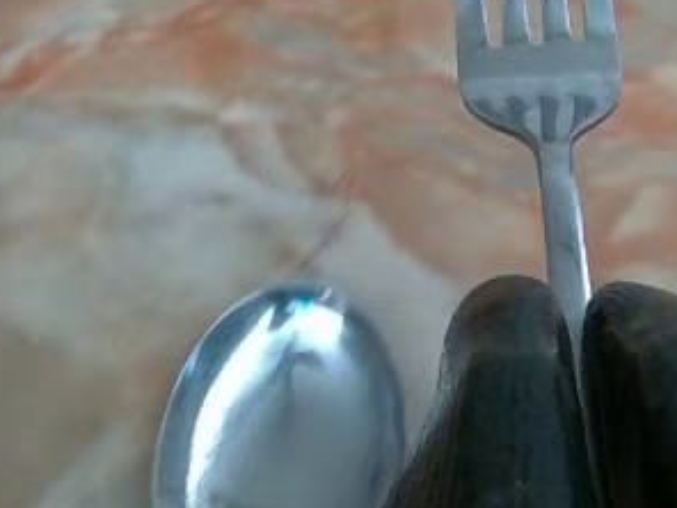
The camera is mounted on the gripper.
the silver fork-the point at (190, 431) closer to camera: silver fork
